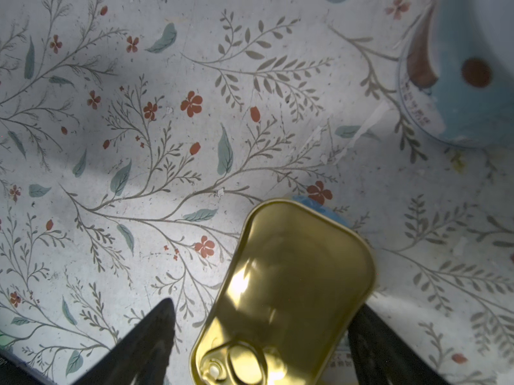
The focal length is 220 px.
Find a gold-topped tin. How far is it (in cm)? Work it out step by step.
Location: (297, 284)
Edges: (222, 283), (342, 333)
Size in pixels = sqrt((342 - 222)^2 + (333 - 283)^2) = 130 px
Physical size: about 5.1 cm
Distance from the camera = focal length * physical size / size in pixels = 220 * 5.1 / 130 = 8.6 cm
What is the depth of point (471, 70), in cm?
6.6
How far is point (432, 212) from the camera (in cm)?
11.6
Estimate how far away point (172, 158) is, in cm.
16.0
